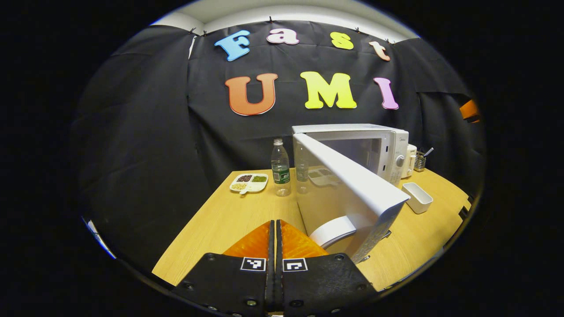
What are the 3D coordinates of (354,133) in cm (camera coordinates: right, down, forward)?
(20.8, -8.9, 35.7)

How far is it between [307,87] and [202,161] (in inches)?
31.31

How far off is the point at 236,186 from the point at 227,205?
12.5cm

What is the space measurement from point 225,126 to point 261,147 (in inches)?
9.74

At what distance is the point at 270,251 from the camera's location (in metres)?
0.08

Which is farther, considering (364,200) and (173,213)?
(173,213)

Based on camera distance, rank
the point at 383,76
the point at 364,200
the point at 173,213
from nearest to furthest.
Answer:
1. the point at 364,200
2. the point at 173,213
3. the point at 383,76

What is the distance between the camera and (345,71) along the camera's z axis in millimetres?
688

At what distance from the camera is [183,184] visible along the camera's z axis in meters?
0.62

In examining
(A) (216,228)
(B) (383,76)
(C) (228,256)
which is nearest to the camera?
(C) (228,256)

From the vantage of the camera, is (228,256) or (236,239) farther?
(236,239)

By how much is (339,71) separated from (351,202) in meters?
0.97

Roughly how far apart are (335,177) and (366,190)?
0.04 metres

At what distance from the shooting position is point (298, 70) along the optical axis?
27.05 inches

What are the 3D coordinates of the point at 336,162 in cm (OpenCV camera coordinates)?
(6.4, 0.2, 15.5)

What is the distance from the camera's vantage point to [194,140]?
26.97 inches

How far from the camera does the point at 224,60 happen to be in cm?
60.4

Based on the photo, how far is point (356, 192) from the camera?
0.323ft

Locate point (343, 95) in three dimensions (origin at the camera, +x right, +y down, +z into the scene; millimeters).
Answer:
(385, -468, 735)

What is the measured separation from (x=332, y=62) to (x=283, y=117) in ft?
1.90

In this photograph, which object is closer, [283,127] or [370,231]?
[370,231]

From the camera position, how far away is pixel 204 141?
727mm

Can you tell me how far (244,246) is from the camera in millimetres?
87
